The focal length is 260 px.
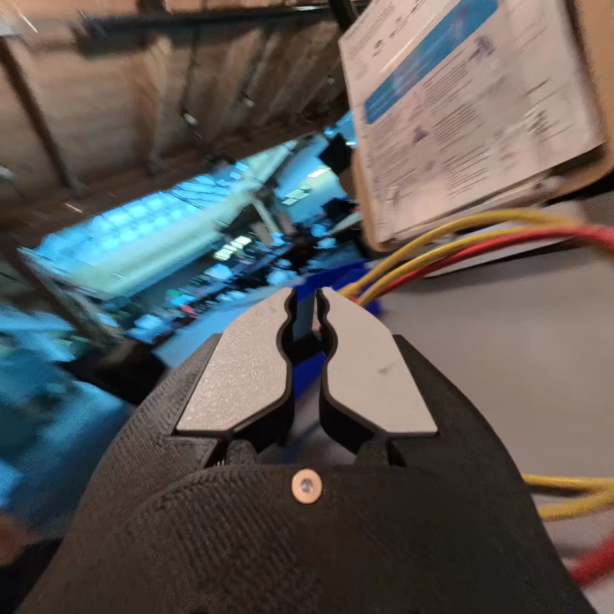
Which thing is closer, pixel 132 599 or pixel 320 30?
pixel 132 599

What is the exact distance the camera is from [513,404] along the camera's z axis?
21.5cm

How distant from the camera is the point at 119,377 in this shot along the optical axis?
226 mm

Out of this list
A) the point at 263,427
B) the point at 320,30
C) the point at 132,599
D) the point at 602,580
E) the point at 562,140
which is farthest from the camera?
the point at 320,30

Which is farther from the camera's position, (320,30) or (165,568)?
(320,30)

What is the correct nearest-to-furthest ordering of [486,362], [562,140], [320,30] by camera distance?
1. [486,362]
2. [562,140]
3. [320,30]

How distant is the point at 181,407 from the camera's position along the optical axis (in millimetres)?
69

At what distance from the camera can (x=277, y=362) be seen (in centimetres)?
8.3

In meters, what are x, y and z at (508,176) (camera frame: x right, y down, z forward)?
(0.260, -0.169, 0.332)

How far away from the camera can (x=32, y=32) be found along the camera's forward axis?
2176mm

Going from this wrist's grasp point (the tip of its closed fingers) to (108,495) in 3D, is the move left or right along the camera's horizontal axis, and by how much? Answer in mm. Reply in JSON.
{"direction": "left", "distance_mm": 40}

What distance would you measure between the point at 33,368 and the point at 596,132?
678.6 centimetres

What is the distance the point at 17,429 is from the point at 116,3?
558.0cm

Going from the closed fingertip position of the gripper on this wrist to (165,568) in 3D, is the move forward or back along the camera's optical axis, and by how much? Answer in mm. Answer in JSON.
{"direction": "back", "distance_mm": 104}

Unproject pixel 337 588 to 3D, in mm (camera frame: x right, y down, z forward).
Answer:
(5, 42, 39)

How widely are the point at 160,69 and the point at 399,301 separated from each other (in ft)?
13.29

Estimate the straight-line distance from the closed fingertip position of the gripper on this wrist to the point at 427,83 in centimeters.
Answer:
46.0

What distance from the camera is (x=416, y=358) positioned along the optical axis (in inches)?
3.33

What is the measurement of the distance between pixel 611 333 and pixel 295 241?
3588mm

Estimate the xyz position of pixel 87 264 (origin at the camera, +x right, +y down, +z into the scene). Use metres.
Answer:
(-4.224, -0.820, 4.949)

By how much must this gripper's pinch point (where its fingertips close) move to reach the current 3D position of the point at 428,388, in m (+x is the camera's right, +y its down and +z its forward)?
(0.035, 0.032, -0.070)

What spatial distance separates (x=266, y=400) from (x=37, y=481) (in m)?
5.23

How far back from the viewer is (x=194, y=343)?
115.2 cm

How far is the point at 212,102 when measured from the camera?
4.39 m

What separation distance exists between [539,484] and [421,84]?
522 millimetres

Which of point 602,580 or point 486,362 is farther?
point 486,362

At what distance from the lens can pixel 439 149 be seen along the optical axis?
1.293ft
